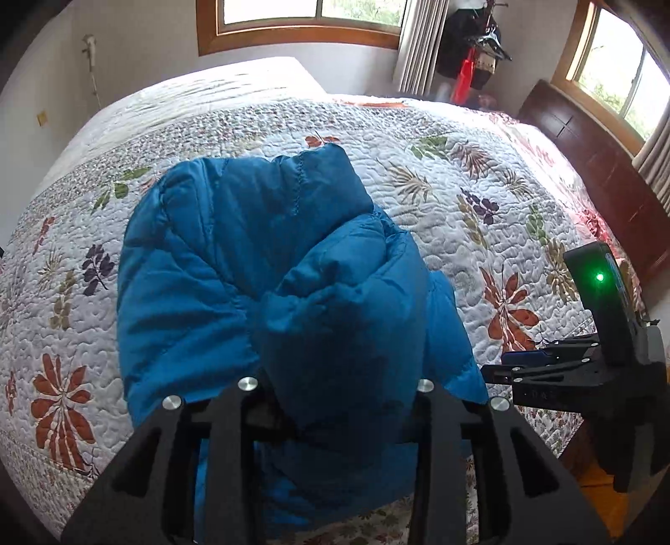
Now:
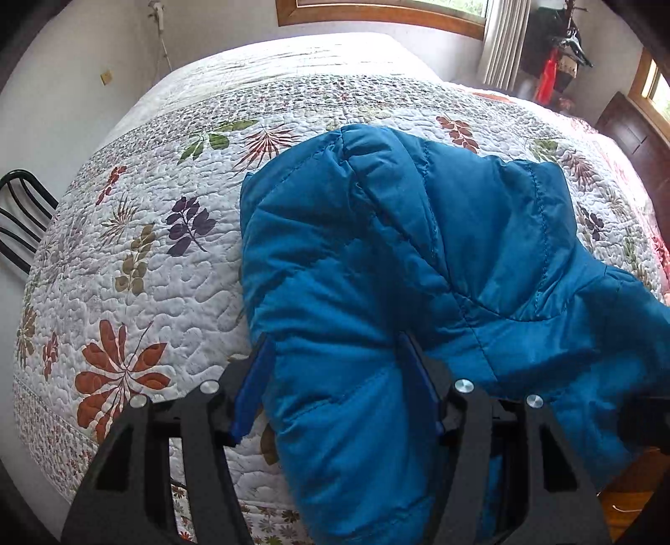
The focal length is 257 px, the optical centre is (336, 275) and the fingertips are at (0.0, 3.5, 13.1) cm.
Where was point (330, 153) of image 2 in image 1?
[156, 190]
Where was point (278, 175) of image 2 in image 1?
[135, 215]
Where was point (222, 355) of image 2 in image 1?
[119, 369]
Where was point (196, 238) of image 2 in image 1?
[101, 279]
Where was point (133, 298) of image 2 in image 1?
[63, 333]
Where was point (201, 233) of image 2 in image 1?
[104, 274]
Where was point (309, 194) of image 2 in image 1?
[141, 224]
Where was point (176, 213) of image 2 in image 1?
[88, 259]
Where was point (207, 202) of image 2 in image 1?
[109, 247]
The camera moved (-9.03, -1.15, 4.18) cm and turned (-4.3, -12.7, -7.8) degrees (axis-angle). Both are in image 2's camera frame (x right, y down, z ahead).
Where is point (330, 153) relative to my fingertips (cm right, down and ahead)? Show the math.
Match in image 1: (156, 190)
Lens distortion: too large to triangulate
Estimated depth ≈ 13.6 cm
Right of the camera ≈ -0.3 cm
Down from the camera ≈ -7.0 cm
From the fingertips = (right, down, depth) − fingertips = (-0.3, -7.0, 13.6) − (0.0, 3.5, 13.1) = (-0.3, -10.5, 0.5) cm
If I closed now, would that point be between the fingertips? no
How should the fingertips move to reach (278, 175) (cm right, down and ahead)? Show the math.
Match in image 1: (135, 215)
Lens distortion: too large to triangulate
Estimated depth ≈ 15.2 cm
Right of the camera ≈ -3.7 cm
Down from the camera ≈ -6.3 cm
From the fingertips = (right, down, depth) − fingertips = (-3.7, -6.3, 15.2) − (0.0, 3.5, 13.1) = (-3.7, -9.8, 2.1) cm
If I closed now, would that point be between the fingertips? no
